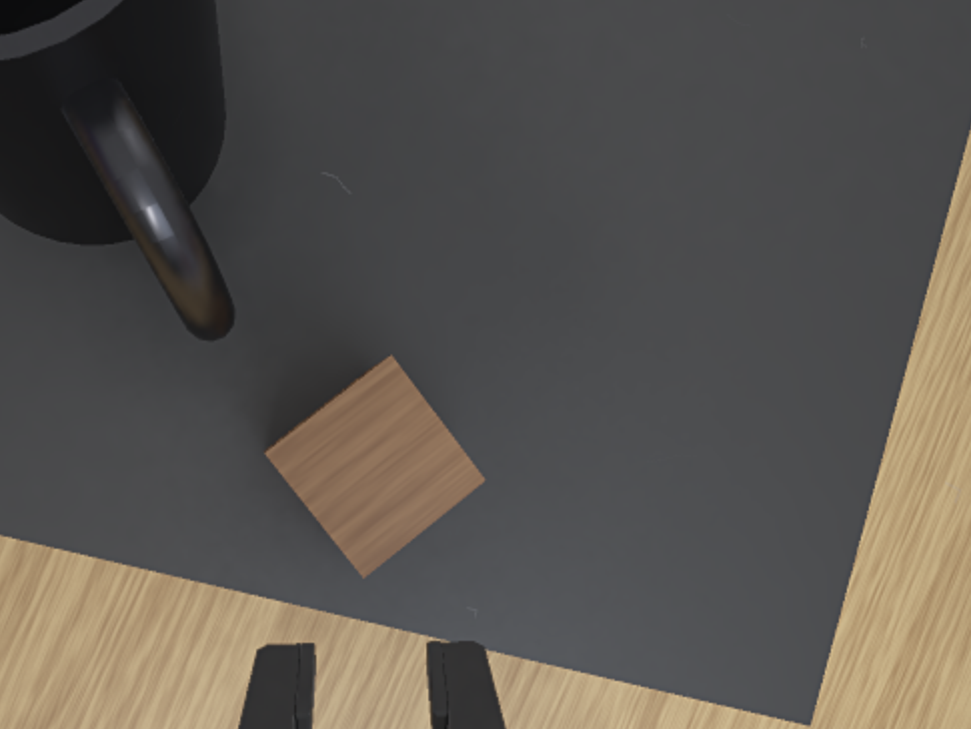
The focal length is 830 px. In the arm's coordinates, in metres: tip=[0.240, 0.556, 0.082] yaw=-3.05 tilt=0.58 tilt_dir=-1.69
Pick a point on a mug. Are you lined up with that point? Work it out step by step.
Mug: pixel (31, 75)
Spot straight below the gripper: (327, 571)
Offset right in the picture: about -0.047 m
Offset up in the picture: about 0.083 m
Picture right, in the arm's axes = (cos(yaw), sin(yaw)) = (cos(-3.05), sin(-3.05)) = (-0.996, -0.091)
Picture up, in the arm's axes = (-sin(yaw), cos(yaw)) = (0.091, -0.996)
Move = offset right * picture right + offset up * picture up = -0.047 * (-0.996, -0.091) + 0.083 * (0.091, -0.996) = (0.054, -0.078) m
Goal = tip + move = (0.240, 0.556) + (0.054, -0.078) = (0.294, 0.478) m
Distance to move = sqrt(0.054^2 + (-0.078)^2) = 0.095 m
Lined up (within 0.02 m)? 0.095 >= 0.02, so no
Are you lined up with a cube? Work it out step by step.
Cube: pixel (375, 465)
Spot straight below the gripper: (327, 571)
Offset right in the picture: about 0.008 m
Offset up in the picture: about 0.027 m
Picture right, in the arm's axes = (cos(yaw), sin(yaw)) = (cos(-3.05), sin(-3.05)) = (-0.996, -0.091)
Picture up, in the arm's axes = (-sin(yaw), cos(yaw)) = (0.091, -0.996)
Move = offset right * picture right + offset up * picture up = 0.008 * (-0.996, -0.091) + 0.027 * (0.091, -0.996) = (-0.006, -0.028) m
Goal = tip + move = (0.240, 0.556) + (-0.006, -0.028) = (0.234, 0.528) m
Distance to move = sqrt((-0.006)^2 + (-0.028)^2) = 0.029 m
Lined up (within 0.02 m)? 0.029 >= 0.02, so no
